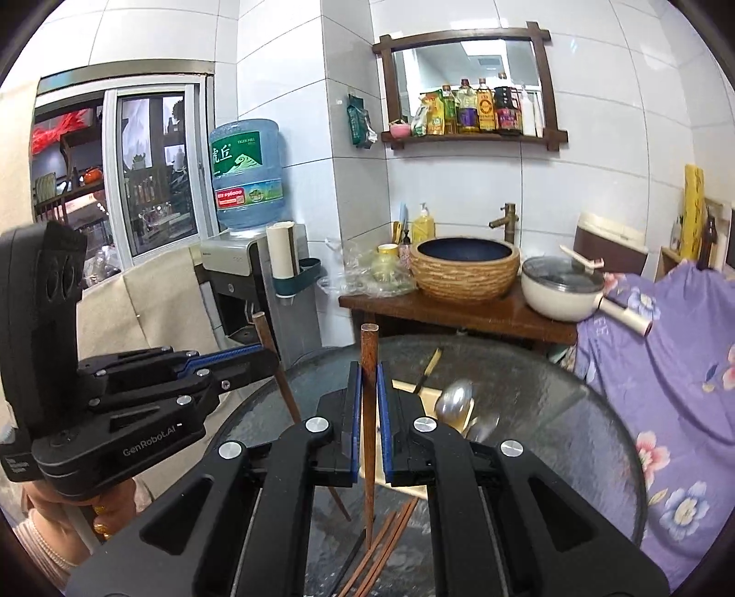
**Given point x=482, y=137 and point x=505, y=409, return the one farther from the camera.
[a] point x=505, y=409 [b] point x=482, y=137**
[b]

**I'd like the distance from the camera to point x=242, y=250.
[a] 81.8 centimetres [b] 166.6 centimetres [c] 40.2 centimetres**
[a]

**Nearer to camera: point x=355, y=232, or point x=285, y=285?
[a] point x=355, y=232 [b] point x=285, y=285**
[b]

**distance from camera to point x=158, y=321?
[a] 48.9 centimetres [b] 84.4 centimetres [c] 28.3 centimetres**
[b]

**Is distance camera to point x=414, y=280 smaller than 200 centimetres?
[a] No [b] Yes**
[b]

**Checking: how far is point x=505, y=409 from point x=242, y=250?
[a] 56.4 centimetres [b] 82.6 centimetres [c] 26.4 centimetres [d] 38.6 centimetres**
[b]

